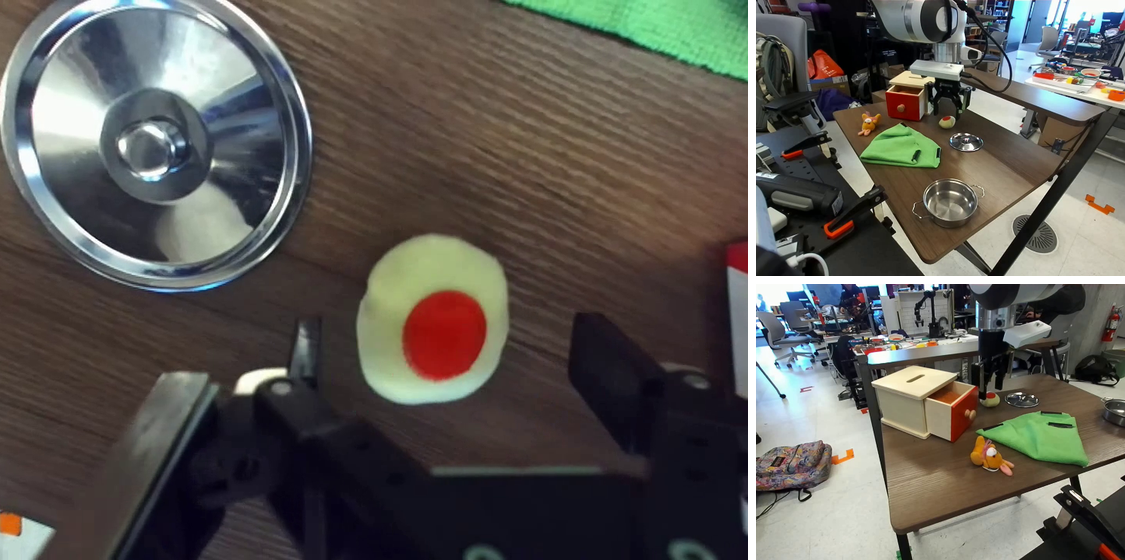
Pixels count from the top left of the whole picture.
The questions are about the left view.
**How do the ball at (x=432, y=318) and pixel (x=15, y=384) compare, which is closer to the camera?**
The closer one is the ball at (x=432, y=318).

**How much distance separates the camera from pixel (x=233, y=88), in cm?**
The camera is 17.5 centimetres from pixel (x=233, y=88).

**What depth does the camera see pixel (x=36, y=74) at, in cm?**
Its depth is about 17.5 centimetres.

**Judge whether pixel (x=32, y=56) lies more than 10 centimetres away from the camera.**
Yes.

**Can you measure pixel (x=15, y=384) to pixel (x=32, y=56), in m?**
That's roughly 0.123 metres.

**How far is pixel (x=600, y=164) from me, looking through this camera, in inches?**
The camera is 7.3 inches from pixel (x=600, y=164).

